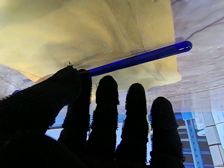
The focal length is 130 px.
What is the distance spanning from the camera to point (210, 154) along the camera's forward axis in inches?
12.48

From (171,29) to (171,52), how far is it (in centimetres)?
1.6

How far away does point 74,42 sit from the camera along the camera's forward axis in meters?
0.084

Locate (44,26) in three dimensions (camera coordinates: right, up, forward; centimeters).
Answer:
(-3.9, 3.3, 7.1)

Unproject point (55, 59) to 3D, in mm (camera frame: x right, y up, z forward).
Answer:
(-49, 20, 106)

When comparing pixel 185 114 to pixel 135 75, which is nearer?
pixel 135 75

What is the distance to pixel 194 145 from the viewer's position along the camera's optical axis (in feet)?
1.107

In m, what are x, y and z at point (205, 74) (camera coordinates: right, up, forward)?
(0.091, 0.009, 0.134)

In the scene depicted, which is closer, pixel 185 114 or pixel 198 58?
pixel 198 58

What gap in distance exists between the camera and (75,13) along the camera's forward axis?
0.210 feet

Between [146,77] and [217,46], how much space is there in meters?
0.063

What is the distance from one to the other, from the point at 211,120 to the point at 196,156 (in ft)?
0.323

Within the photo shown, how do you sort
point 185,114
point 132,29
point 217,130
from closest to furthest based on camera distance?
point 132,29
point 217,130
point 185,114

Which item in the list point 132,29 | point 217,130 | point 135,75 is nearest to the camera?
point 132,29

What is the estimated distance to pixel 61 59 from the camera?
105mm

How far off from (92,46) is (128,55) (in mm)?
29

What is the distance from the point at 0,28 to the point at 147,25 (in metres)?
0.086

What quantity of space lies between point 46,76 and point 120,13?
0.357ft

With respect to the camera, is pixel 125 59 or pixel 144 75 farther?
pixel 144 75

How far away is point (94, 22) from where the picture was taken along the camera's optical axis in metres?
0.069

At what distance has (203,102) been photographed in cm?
25.4

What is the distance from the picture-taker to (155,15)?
0.219 feet

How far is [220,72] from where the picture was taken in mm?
129
